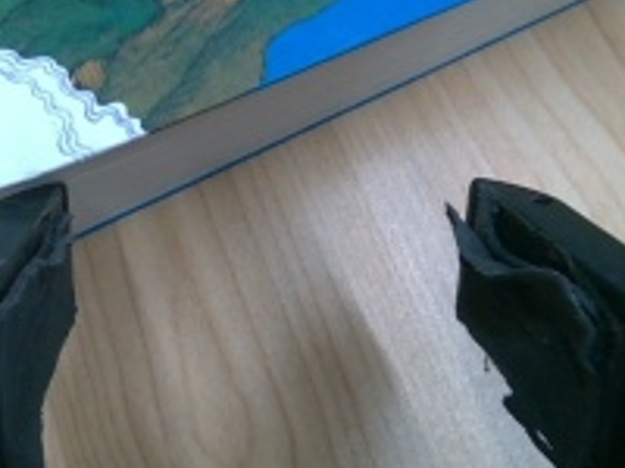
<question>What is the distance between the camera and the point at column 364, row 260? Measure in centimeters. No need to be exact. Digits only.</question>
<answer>13</answer>
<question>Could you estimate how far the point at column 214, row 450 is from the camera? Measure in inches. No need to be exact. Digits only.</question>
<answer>4</answer>
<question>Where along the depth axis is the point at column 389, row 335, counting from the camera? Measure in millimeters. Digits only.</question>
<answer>126</answer>
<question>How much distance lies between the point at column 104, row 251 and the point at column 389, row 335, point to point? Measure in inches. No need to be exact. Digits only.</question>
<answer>2</answer>
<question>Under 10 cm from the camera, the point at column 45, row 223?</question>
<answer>Yes.</answer>
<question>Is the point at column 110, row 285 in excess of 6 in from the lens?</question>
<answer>No.</answer>
